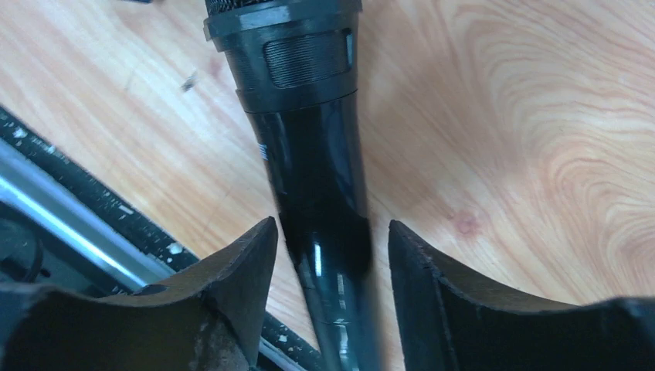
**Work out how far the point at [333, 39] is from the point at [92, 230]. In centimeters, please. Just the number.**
17.4

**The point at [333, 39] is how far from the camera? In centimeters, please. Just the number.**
10.1

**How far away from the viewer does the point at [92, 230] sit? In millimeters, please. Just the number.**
186

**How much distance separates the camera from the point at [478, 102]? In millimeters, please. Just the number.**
135

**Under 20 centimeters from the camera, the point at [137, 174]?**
yes

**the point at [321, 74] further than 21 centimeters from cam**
no

